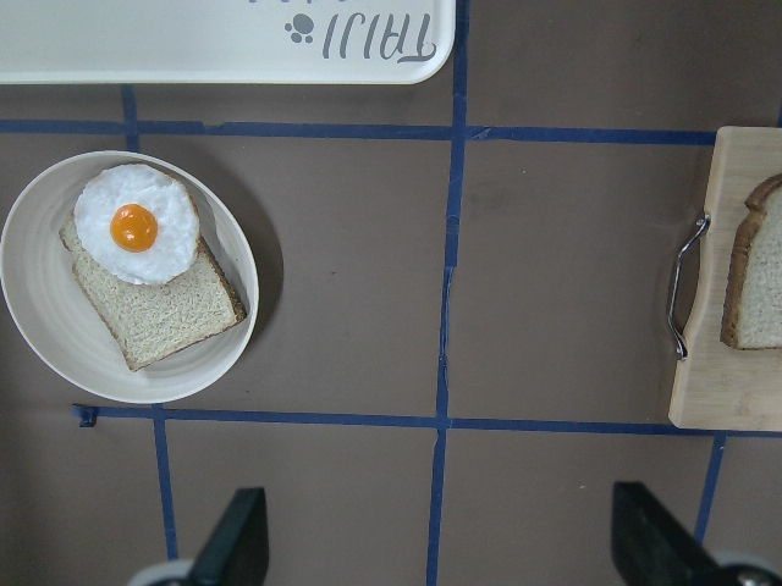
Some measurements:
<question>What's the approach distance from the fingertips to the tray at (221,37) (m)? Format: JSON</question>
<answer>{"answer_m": 0.264}</answer>
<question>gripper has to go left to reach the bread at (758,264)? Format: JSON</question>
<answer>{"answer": false}</answer>
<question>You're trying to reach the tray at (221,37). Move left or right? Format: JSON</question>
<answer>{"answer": "left"}</answer>
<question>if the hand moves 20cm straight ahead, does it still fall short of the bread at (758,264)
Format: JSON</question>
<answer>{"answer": true}</answer>
